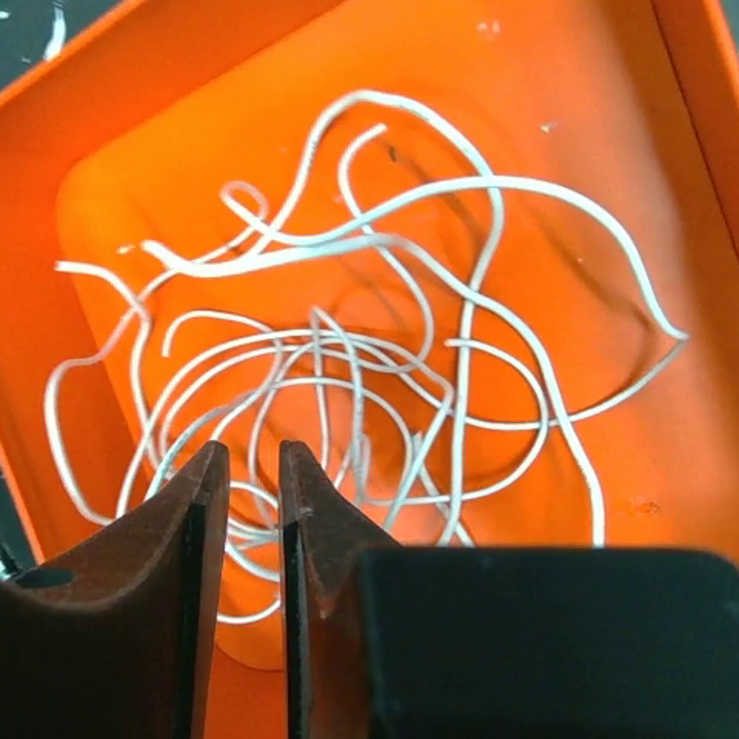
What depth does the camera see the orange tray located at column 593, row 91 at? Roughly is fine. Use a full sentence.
The camera sees the orange tray at a depth of 160 mm.
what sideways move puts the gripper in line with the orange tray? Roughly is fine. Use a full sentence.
Seen from the wrist camera, the orange tray is offset from the fingertips by 84 mm right.
